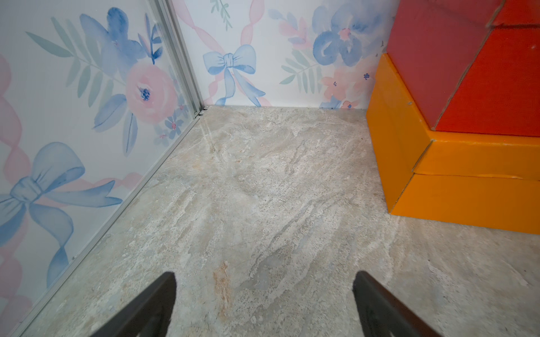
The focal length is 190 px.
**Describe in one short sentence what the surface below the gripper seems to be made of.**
It seems to be made of stone or a stone-look material.

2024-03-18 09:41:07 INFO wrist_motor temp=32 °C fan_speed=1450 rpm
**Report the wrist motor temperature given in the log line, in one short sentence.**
The wrist motor temperature is 32 °C.

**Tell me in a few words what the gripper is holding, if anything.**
Nothing, it's empty.

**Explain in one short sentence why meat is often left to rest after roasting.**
Resting lets the juices settle back into the meat so it stays moist when cut.

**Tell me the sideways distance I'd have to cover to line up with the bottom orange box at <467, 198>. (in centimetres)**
21.8 cm right

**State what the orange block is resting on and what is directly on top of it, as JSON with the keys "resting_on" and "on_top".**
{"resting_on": "grey stone-look surface", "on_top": "red block"}

